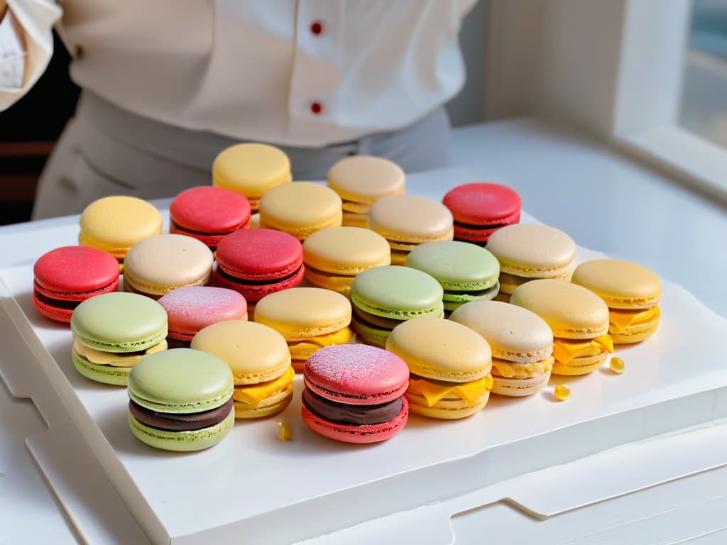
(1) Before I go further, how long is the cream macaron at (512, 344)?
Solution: Approximately 50 mm
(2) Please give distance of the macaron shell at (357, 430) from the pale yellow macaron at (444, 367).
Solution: Approximately 50 mm
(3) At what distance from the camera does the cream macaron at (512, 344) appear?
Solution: Approximately 669 mm
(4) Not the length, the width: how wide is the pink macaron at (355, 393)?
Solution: Approximately 45 mm
